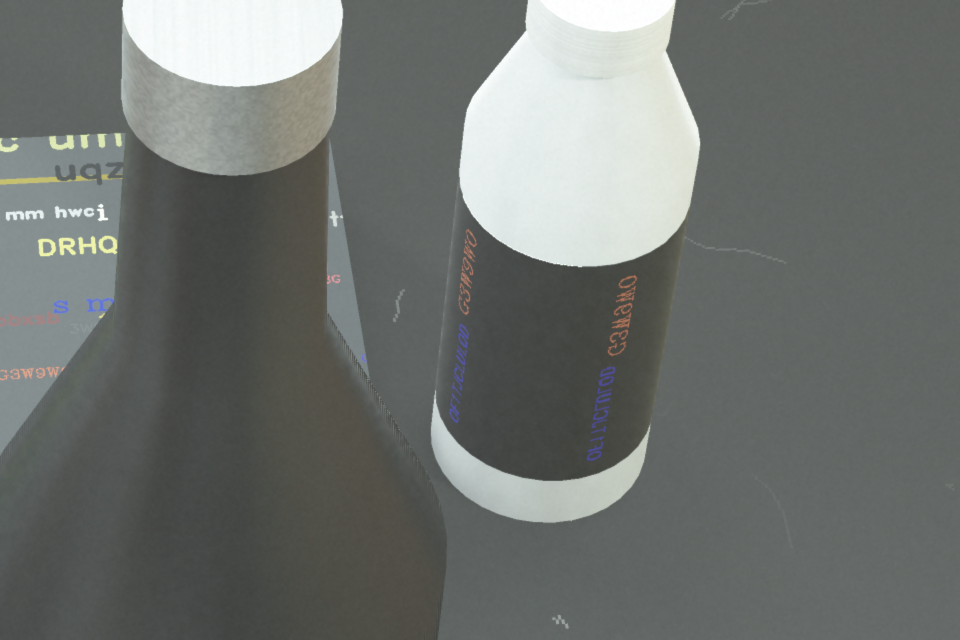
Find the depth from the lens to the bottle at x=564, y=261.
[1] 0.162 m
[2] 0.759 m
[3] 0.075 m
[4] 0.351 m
[2]
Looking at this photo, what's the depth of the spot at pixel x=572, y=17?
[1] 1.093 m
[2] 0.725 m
[2]
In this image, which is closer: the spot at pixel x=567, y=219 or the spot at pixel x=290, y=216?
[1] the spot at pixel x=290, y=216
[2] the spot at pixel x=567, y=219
[1]
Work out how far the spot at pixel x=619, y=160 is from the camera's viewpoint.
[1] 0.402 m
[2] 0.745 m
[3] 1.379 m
[2]
